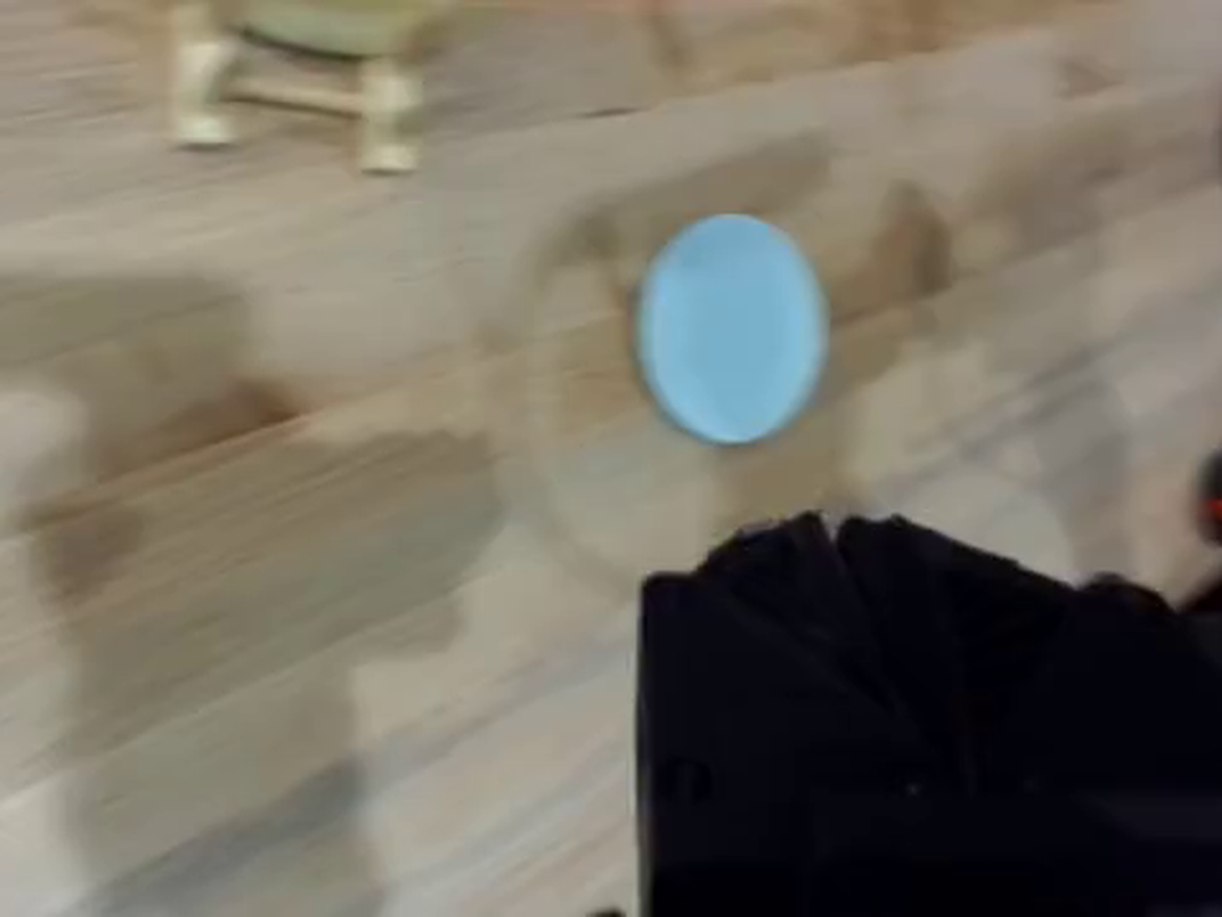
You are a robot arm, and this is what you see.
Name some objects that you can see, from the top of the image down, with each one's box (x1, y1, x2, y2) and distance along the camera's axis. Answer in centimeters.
small wooden chair: [168, 0, 443, 173], 33.0 cm
light blue disc: [639, 214, 827, 446], 47.2 cm

